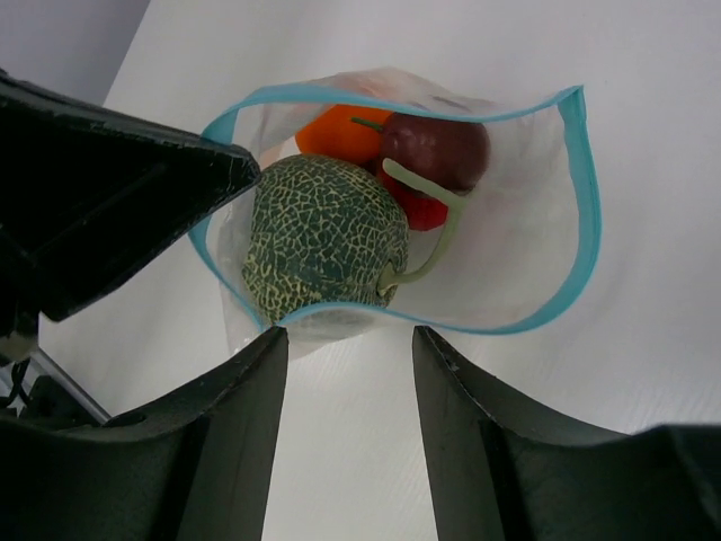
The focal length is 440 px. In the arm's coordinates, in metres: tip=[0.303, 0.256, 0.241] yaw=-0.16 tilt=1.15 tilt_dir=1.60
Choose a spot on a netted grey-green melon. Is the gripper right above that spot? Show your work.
Netted grey-green melon: pixel (321, 237)
Going straight down, the gripper lands at: (464, 361)
Error right in the image ≈ -0.042 m
Error up in the image ≈ 0.057 m
Image right, in the arm's axes = (cos(yaw), sin(yaw)) = (cos(-0.16), sin(-0.16)) = (0.987, -0.159)
Image up, in the arm's axes = (-sin(yaw), cos(yaw)) = (0.159, 0.987)
Move = error right × image right + error up × image up = -0.042 × (0.987, -0.159) + 0.057 × (0.159, 0.987) = (-0.032, 0.063) m
Goal = tip + move = (0.303, 0.256) + (-0.032, 0.063) = (0.271, 0.319) m
Distance to move = √((-0.032)² + 0.063²) = 0.071 m
Lined up (within 0.02 m)? 0.071 ≥ 0.02, so no
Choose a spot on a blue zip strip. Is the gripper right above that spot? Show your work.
Blue zip strip: pixel (586, 215)
Going straight down, the gripper lands at: (464, 361)
Error right in the image ≈ 0.098 m
Error up in the image ≈ 0.105 m
Image right, in the arm's axes = (cos(yaw), sin(yaw)) = (cos(-0.16), sin(-0.16)) = (0.987, -0.159)
Image up, in the arm's axes = (-sin(yaw), cos(yaw)) = (0.159, 0.987)
Move = error right × image right + error up × image up = 0.098 × (0.987, -0.159) + 0.105 × (0.159, 0.987) = (0.113, 0.088) m
Goal = tip + move = (0.303, 0.256) + (0.113, 0.088) = (0.416, 0.344) m
Distance to move = √(0.113² + 0.088²) = 0.143 m
Lined up (within 0.02 m)? 0.143 ≥ 0.02, so no
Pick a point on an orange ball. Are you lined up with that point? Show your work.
Orange ball: pixel (339, 134)
Going straight down, the gripper lands at: (464, 361)
Error right in the image ≈ -0.046 m
Error up in the image ≈ 0.134 m
Image right, in the arm's axes = (cos(yaw), sin(yaw)) = (cos(-0.16), sin(-0.16)) = (0.987, -0.159)
Image up, in the arm's axes = (-sin(yaw), cos(yaw)) = (0.159, 0.987)
Move = error right × image right + error up × image up = -0.046 × (0.987, -0.159) + 0.134 × (0.159, 0.987) = (-0.024, 0.140) m
Goal = tip + move = (0.303, 0.256) + (-0.024, 0.140) = (0.279, 0.396) m
Distance to move = √((-0.024)² + 0.140²) = 0.142 m
Lined up (within 0.02 m)? 0.142 ≥ 0.02, so no
